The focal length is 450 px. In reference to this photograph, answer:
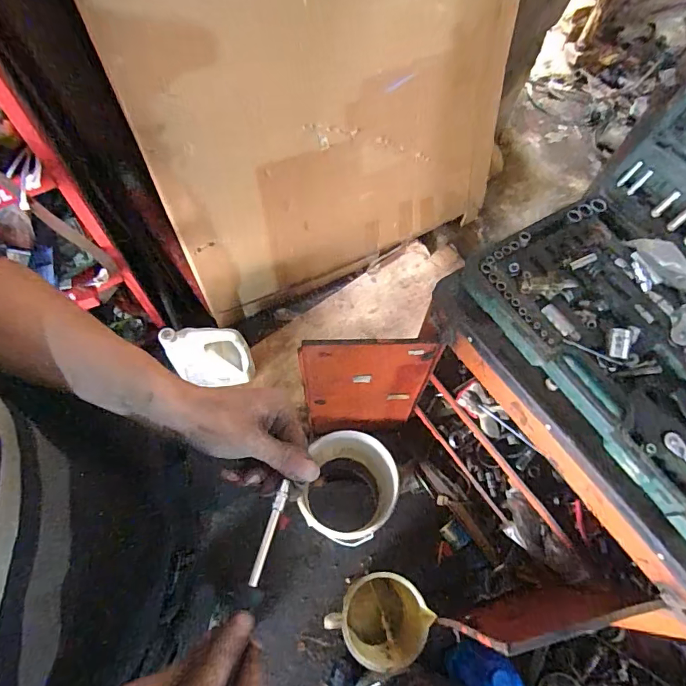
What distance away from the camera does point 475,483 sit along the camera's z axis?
3.689 ft

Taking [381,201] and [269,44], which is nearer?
[269,44]

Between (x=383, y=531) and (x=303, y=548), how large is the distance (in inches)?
9.91

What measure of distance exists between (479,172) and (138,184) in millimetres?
1183

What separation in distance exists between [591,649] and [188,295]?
1.55 metres

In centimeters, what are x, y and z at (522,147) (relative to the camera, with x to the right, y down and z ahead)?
(89.2, -97.6, 224.9)

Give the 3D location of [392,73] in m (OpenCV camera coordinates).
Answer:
(0.150, -0.816, 1.368)

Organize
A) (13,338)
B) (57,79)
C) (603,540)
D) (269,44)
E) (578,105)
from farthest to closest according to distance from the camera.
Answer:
(578,105) → (269,44) → (57,79) → (603,540) → (13,338)

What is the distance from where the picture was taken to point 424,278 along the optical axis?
70.67 inches

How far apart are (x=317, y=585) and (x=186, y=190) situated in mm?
1153

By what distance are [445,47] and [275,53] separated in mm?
542

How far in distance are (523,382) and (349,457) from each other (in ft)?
2.74

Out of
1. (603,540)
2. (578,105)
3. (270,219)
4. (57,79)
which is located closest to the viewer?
(603,540)

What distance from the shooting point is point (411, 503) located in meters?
1.41

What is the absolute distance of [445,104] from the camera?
1486 mm

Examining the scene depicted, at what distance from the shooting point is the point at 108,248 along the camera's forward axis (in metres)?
1.08

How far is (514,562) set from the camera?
118.6 centimetres

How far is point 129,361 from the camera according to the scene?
1.190 ft

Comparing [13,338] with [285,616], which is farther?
[285,616]

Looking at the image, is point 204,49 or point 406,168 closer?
point 204,49

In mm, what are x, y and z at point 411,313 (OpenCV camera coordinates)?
(256, -111, 1681)

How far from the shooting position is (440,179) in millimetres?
1618

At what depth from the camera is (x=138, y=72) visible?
93.1 centimetres
